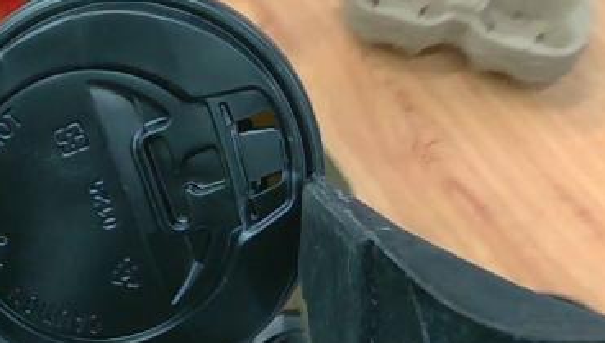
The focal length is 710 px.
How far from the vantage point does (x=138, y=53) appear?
0.442 feet

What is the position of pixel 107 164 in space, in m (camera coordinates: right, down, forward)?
(-0.039, -0.001, 0.139)

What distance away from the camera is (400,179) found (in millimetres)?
667

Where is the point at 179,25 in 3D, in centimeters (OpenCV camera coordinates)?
(-2.4, -2.8, 13.4)

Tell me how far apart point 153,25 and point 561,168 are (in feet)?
2.017

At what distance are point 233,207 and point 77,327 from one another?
0.041 meters

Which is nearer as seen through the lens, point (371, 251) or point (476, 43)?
point (371, 251)

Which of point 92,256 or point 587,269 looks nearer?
point 92,256

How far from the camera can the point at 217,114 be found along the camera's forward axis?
14.0cm

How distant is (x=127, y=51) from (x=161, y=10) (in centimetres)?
1.1

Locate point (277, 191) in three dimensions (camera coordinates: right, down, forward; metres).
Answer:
(-0.005, 0.004, 0.145)

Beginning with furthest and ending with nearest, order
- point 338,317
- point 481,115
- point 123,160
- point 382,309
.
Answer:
point 481,115 > point 123,160 > point 338,317 > point 382,309

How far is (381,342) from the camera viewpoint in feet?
0.324

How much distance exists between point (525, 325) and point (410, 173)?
1.973ft

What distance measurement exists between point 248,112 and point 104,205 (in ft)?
0.115

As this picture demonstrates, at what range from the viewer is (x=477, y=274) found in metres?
0.098

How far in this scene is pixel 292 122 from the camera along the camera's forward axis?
144 millimetres

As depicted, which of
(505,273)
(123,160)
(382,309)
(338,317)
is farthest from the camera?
(505,273)

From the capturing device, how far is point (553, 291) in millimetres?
635

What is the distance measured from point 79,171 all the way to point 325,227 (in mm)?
51

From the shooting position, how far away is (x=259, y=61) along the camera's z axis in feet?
0.465

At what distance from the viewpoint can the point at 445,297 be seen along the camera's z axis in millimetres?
86

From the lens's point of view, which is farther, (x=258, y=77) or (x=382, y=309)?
(x=258, y=77)
